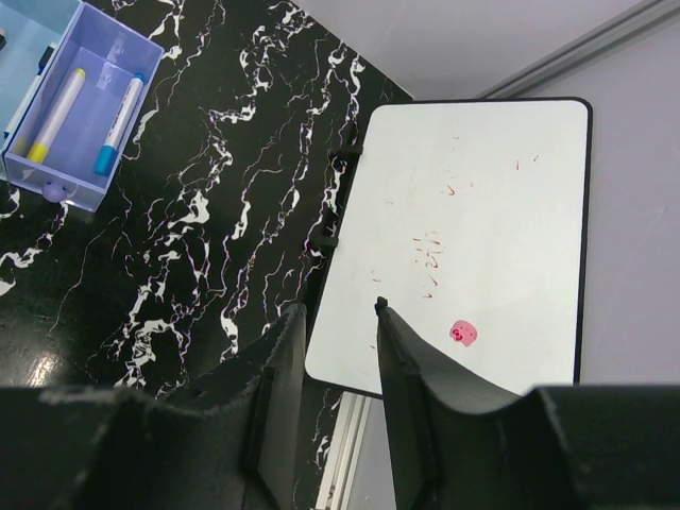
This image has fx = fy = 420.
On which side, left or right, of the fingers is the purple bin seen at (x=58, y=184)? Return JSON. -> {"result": "left"}
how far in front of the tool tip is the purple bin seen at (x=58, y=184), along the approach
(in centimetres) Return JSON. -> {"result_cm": 20.7}
